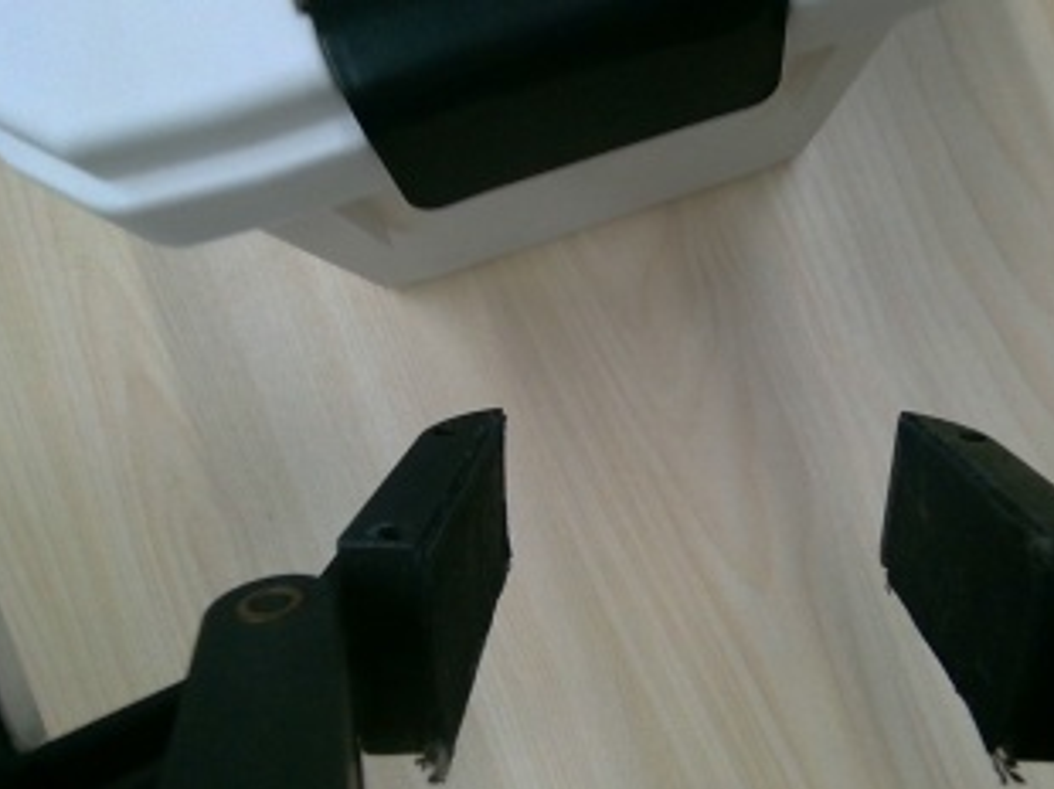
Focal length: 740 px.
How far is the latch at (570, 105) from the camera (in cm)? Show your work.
Actual size ≈ 6.6 cm
Endpoints: (348, 105), (756, 105)
Apparent size = 756 - 348 = 408 px
Distance = focal length × actual size / apparent size = 740 × 6.6 / 408 = 12.0 cm
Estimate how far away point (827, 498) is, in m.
0.25
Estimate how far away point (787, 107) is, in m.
0.19
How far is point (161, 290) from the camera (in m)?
0.25
